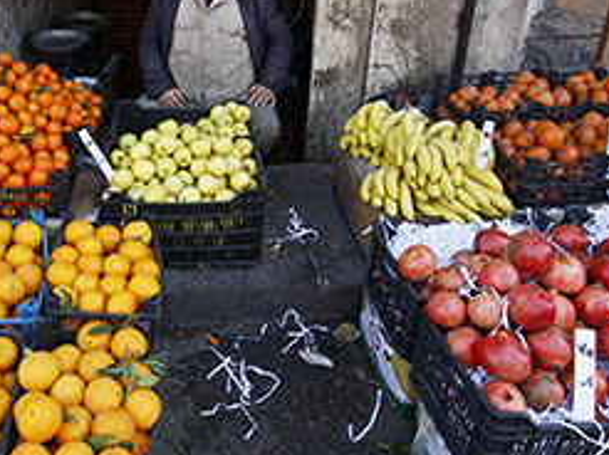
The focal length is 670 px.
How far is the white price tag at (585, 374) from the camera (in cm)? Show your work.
Edge pixels: (585, 328), (583, 422)
Real span ≈ 33.7 cm
Span in the image = √((585 - 583)² + (422 - 328)²) = 94 px
Depth = focal length · real span / span in the image = 670 · 33.7 / 94 = 240.2 cm
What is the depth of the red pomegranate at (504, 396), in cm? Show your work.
Edge pixels: (482, 390), (526, 403)
Real span ≈ 16.2 cm
Span in the image = √((526 - 482)² + (403 - 390)²) = 46 px
Depth = focal length · real span / span in the image = 670 · 16.2 / 46 = 236.0 cm
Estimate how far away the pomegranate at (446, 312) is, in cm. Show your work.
Edge pixels: (426, 309), (466, 309)
Real span ≈ 16.2 cm
Span in the image = 466 - 426 = 40 px
Depth = focal length · real span / span in the image = 670 · 16.2 / 40 = 271.4 cm
